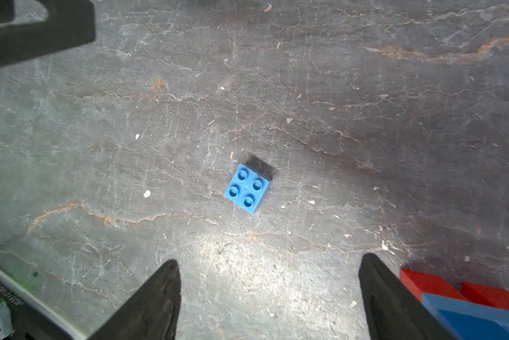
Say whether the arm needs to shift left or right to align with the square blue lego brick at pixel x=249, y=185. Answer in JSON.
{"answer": "left"}

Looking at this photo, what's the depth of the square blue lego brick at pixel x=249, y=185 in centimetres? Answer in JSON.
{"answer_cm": 21.1}

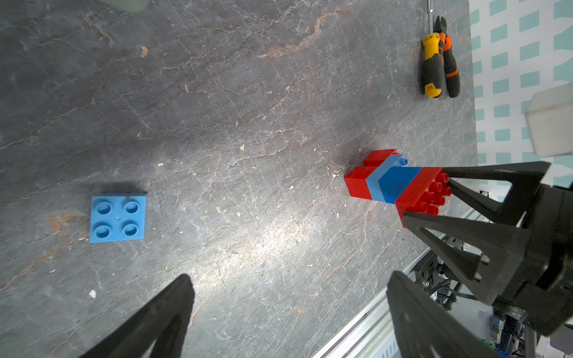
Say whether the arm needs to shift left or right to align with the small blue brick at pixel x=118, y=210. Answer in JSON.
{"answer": "left"}

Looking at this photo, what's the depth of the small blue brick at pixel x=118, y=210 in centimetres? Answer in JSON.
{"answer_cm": 15.1}

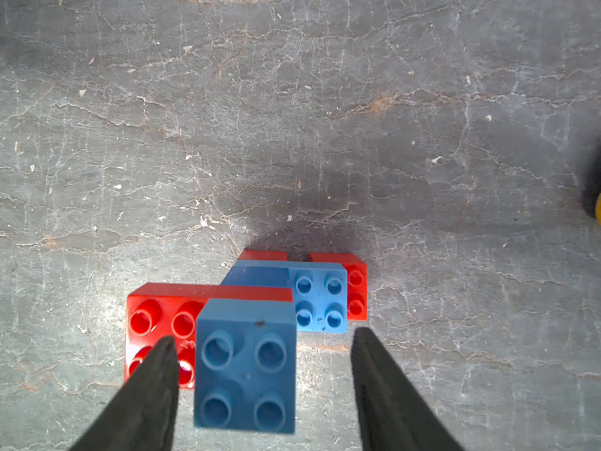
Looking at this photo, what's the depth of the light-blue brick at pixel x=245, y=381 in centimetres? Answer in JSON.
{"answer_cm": 9.4}

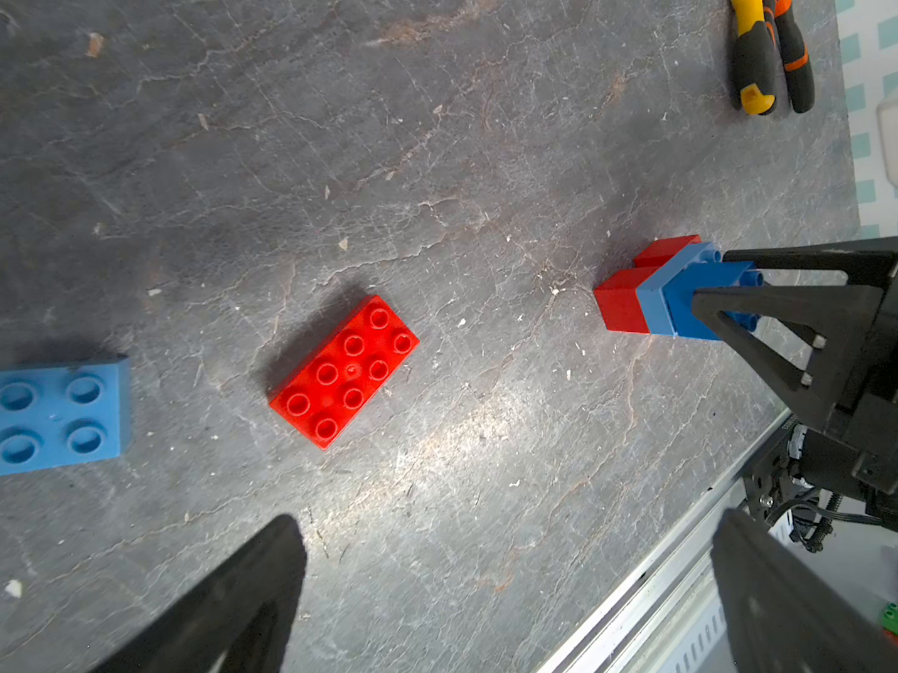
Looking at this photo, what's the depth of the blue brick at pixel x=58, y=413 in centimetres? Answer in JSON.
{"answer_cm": 14.3}

